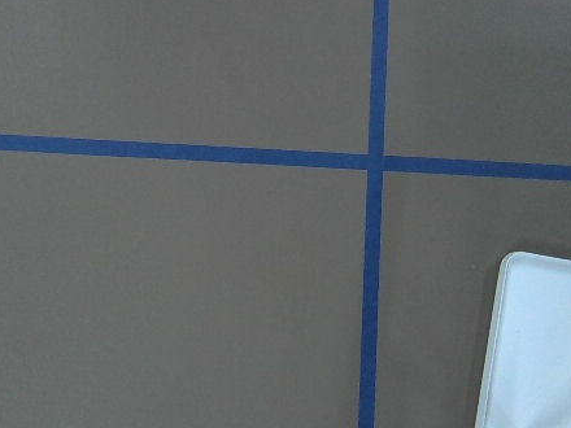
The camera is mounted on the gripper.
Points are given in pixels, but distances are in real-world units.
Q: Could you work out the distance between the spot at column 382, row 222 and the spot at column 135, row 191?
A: It's about 15.7 cm.
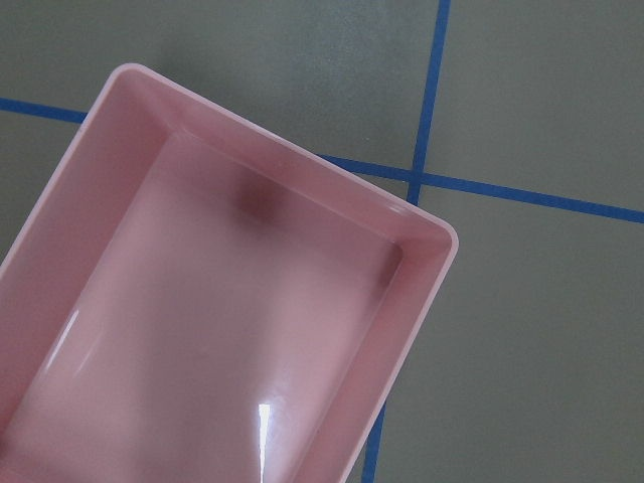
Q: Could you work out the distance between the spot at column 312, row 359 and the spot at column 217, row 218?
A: It's about 13.8 cm.
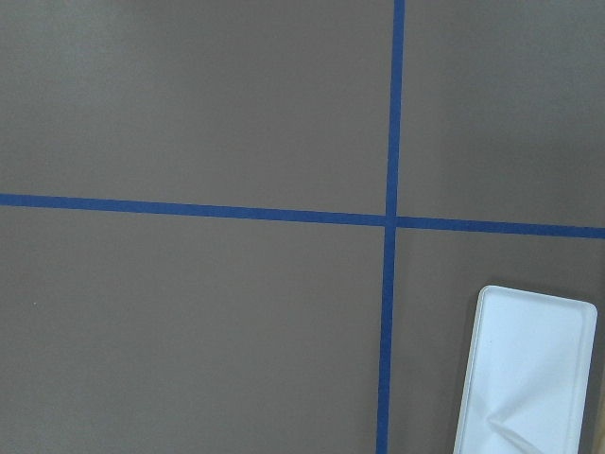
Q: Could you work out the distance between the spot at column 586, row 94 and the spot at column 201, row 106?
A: It's about 35.6 cm.
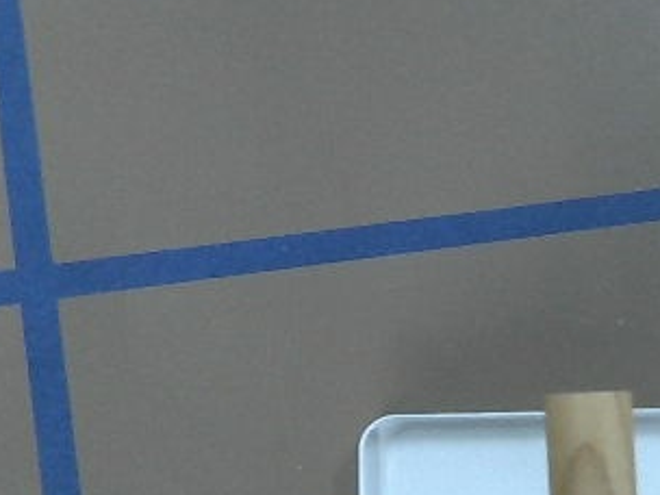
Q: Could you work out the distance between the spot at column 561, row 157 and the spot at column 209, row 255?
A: It's about 11.0 cm.
